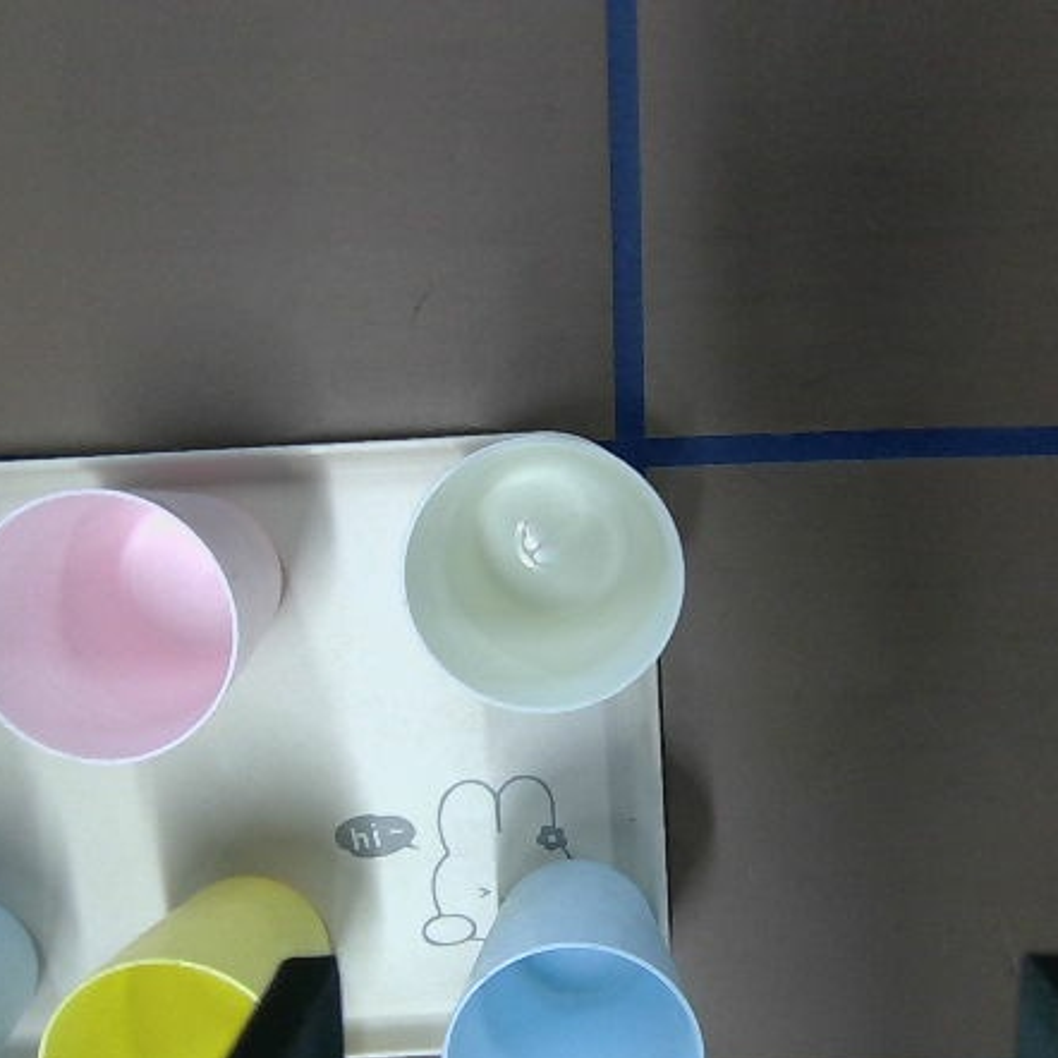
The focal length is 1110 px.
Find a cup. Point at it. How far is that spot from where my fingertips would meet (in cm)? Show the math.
Where the fingertips would meet: at (690, 976), depth ≈ 16.0 cm
Cup: at (575, 1047), depth ≈ 37.6 cm
Forward = object depth - fingertip depth = 37.6 - 16.0 = 21.6 cm
Right of the fingertips ≈ -2.3 cm
Down from the fingertips ≈ 10.3 cm
Distance = √(forward² + right² + down²) = √(21.6² + (-2.3)² + 10.3²) = 24.0 cm
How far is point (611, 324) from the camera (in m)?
0.364
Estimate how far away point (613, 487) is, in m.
0.366
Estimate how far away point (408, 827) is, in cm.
39.2
